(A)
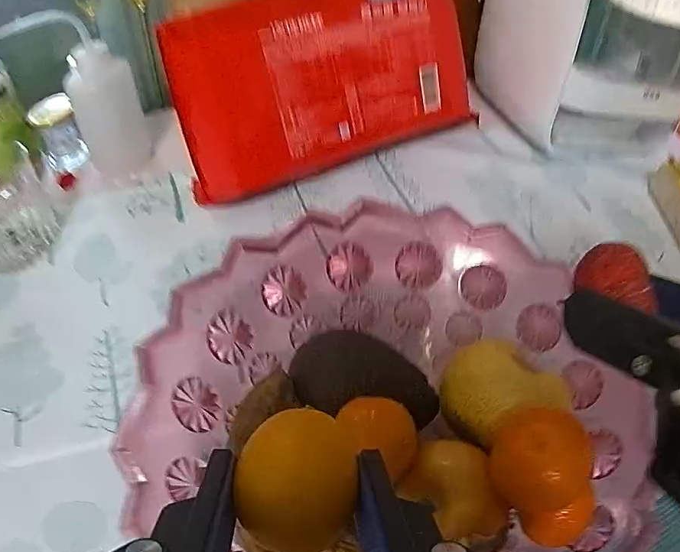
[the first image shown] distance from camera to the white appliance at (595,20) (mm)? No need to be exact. 325 millimetres
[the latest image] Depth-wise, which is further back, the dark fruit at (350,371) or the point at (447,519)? The dark fruit at (350,371)
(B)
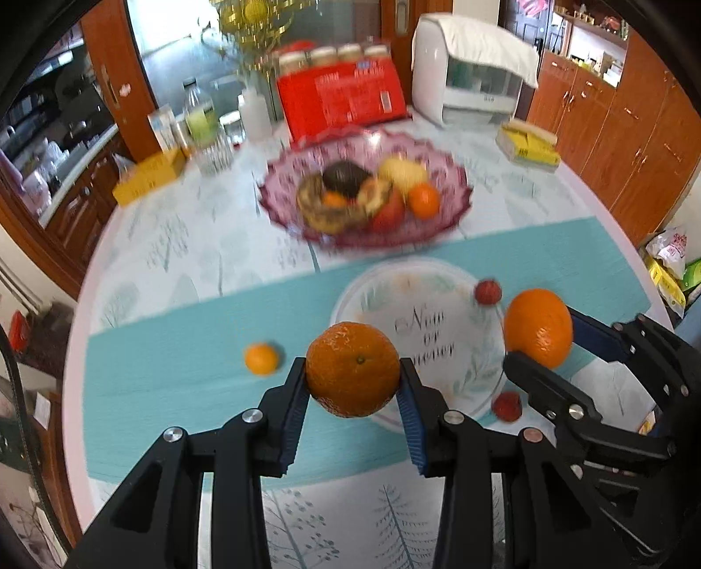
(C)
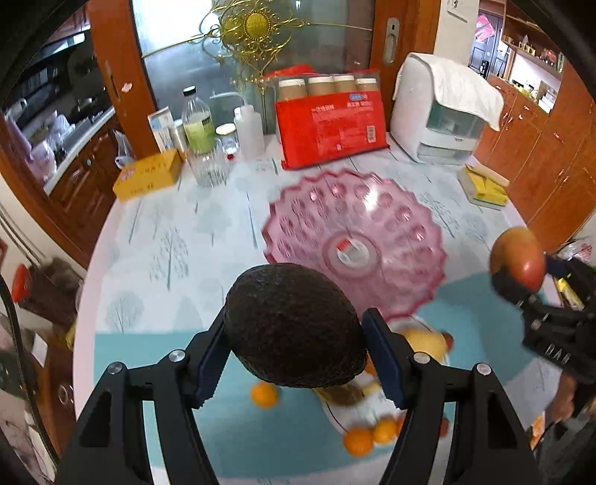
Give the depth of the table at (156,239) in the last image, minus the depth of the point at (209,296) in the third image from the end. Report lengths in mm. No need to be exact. 149 millimetres
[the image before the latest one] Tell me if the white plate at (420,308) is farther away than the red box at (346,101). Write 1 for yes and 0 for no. 0
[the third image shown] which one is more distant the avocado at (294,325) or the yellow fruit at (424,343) The yellow fruit
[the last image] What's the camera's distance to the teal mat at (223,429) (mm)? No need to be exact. 228 millimetres
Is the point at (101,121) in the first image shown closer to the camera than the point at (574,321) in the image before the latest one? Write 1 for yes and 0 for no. 0
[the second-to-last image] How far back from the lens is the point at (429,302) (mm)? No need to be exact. 298 millimetres
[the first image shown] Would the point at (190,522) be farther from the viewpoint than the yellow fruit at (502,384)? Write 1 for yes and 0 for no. 0
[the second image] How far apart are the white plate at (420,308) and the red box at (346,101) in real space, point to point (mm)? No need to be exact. 441 millimetres
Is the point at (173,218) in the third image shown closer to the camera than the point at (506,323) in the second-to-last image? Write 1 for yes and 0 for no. 0
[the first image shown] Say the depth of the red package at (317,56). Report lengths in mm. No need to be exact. 335 millimetres
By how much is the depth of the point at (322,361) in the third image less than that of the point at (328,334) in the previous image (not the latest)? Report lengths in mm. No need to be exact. 28 millimetres
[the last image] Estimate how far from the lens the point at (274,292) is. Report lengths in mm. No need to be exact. 82 millimetres
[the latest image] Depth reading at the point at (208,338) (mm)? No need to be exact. 81 millimetres
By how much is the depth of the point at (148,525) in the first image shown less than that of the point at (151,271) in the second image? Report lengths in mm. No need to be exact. 177 millimetres
